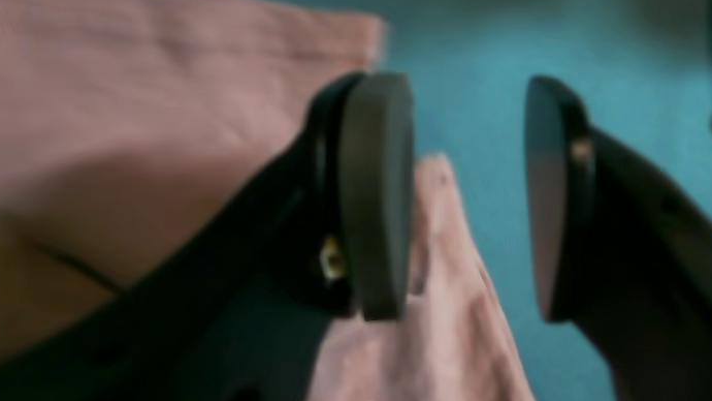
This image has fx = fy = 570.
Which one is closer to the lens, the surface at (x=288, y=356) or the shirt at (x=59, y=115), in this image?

surface at (x=288, y=356)

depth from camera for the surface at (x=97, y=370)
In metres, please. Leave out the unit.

0.060

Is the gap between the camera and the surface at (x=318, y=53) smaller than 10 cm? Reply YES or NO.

NO

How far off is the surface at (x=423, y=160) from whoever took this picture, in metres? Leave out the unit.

0.194

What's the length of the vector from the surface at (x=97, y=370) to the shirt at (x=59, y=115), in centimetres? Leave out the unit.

15.4

